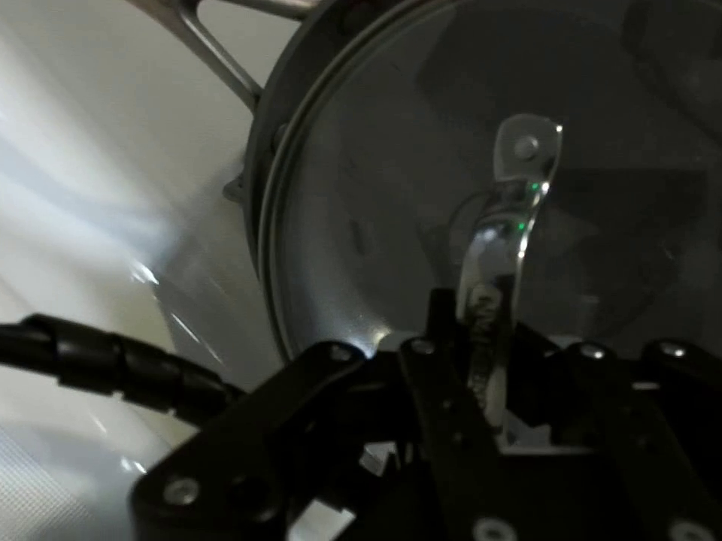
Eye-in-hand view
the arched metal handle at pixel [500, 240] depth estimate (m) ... 0.147
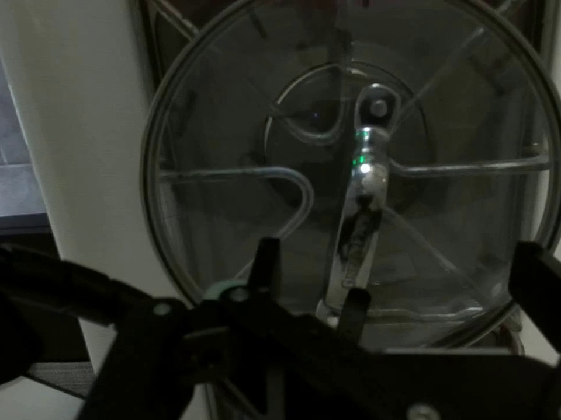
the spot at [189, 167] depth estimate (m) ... 0.257
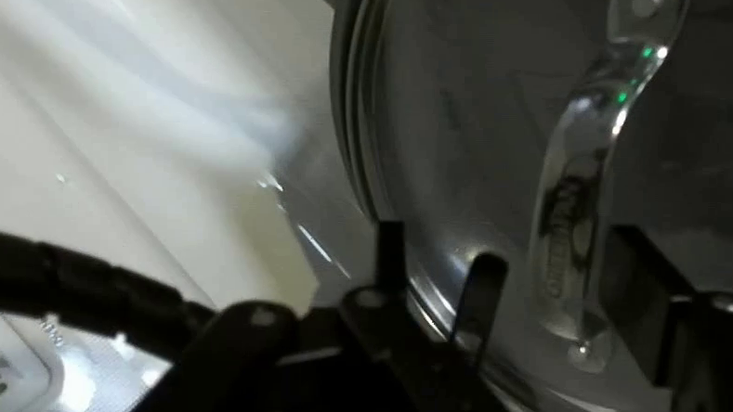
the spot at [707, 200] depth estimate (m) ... 0.205
